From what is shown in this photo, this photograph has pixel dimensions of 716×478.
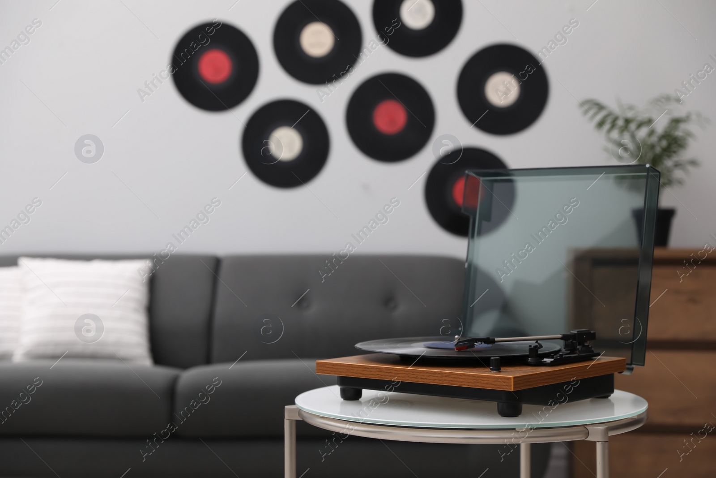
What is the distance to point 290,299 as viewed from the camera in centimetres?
232

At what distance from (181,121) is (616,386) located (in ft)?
6.72

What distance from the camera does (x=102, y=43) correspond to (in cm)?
272

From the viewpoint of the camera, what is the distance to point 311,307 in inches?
91.2

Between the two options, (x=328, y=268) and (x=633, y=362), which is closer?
(x=633, y=362)

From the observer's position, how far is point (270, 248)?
8.66ft

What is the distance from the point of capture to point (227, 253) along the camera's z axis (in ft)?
8.62

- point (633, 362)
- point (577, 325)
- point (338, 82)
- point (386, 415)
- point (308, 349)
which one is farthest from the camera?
point (338, 82)

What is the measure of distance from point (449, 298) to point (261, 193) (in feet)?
3.09

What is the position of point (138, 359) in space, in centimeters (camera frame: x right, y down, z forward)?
(-78, 43, 216)

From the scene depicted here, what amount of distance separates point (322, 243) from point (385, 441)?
41.6 inches

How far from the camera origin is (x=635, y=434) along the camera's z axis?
1.99 metres

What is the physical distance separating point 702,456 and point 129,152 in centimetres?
250

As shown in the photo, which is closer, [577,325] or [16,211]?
[577,325]

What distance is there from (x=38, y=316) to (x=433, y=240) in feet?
5.11

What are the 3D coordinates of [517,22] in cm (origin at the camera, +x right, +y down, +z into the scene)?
(69, -94, 262)

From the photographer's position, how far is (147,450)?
179 cm

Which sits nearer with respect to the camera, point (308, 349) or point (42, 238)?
point (308, 349)

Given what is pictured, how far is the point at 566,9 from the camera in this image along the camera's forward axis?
102 inches

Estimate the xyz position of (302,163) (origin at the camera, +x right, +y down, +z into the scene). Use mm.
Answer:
(-241, -328, 2637)

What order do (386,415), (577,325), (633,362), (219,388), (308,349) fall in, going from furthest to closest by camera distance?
(308,349) → (219,388) → (577,325) → (633,362) → (386,415)

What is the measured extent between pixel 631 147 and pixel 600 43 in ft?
1.60

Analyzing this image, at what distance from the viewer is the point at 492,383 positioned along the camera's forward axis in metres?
0.74
